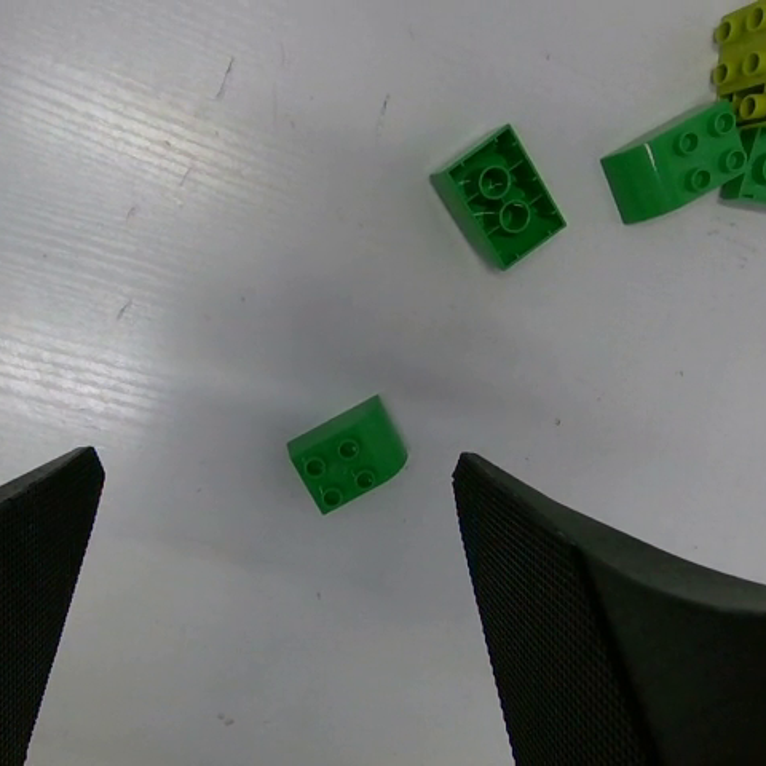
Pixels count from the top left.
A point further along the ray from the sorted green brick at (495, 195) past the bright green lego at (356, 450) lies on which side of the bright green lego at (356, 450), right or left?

left

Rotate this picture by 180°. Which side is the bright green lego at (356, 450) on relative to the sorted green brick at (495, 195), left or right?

right

